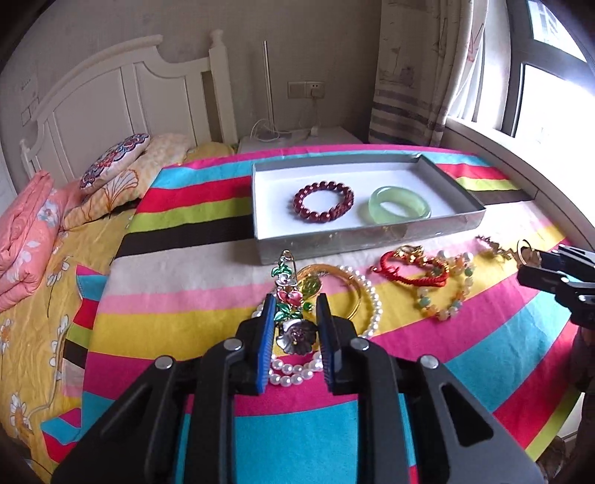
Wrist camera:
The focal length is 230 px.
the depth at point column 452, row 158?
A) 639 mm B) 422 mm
B) 422 mm
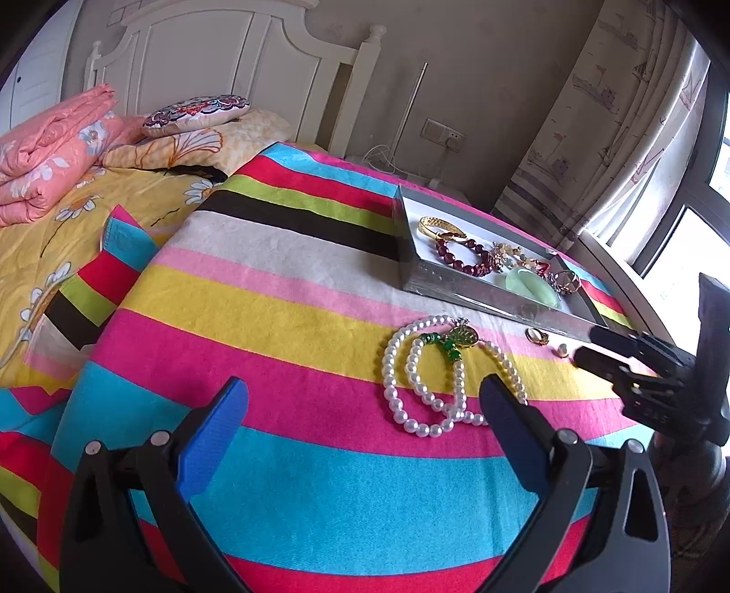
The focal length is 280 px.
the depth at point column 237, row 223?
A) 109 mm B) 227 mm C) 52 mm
B) 227 mm
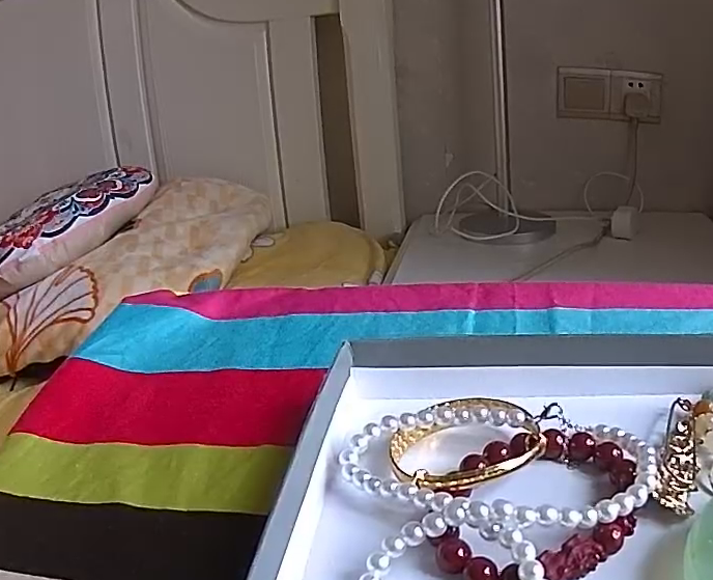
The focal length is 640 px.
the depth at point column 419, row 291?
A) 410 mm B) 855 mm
A) 410 mm
